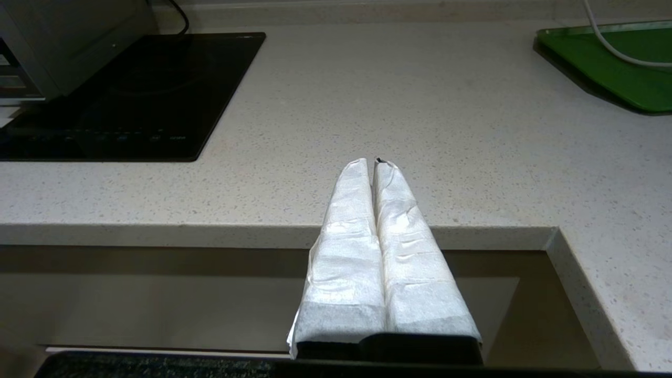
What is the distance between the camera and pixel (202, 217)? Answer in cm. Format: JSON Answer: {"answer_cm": 28.3}
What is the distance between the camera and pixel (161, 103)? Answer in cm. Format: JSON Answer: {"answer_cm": 43.4}
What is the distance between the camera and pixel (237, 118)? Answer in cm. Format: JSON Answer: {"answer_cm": 40.4}
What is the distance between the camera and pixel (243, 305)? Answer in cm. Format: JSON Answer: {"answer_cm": 34.8}
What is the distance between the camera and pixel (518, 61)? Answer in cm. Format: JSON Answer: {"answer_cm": 50.3}
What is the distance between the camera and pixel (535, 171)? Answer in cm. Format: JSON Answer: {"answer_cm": 31.9}
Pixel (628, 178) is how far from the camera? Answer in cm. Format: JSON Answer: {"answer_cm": 30.5}
